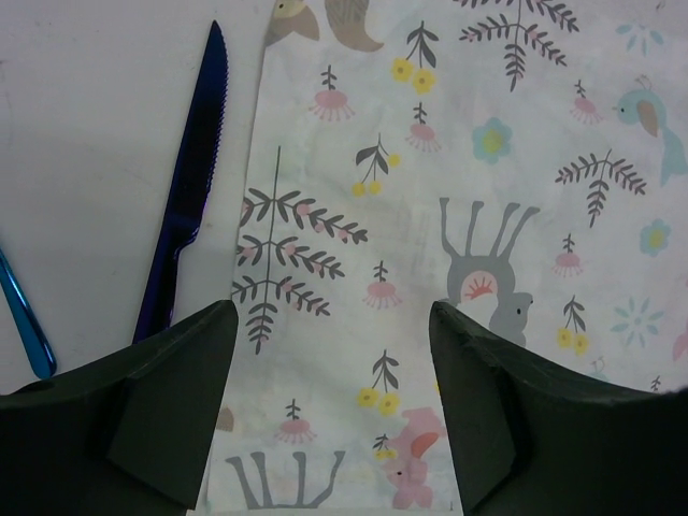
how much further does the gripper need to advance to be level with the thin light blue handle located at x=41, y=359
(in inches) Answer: 0.7 in.
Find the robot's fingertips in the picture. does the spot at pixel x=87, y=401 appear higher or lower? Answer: Lower.
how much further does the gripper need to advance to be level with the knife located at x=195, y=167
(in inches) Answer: 4.0 in.
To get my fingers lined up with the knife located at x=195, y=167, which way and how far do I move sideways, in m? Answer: Left by 0.076 m.
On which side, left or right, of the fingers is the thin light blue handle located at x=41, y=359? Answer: Left.
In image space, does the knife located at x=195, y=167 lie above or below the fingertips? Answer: Above.
